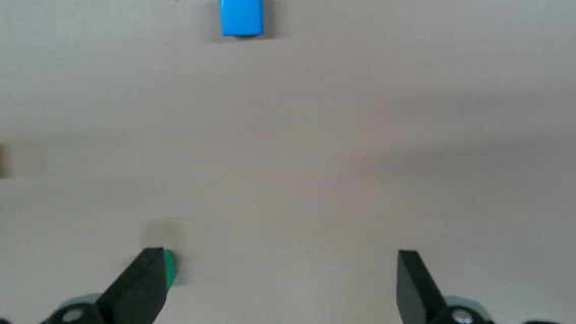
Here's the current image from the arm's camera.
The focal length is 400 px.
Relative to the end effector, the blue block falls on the left.
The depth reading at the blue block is 48.0 cm.
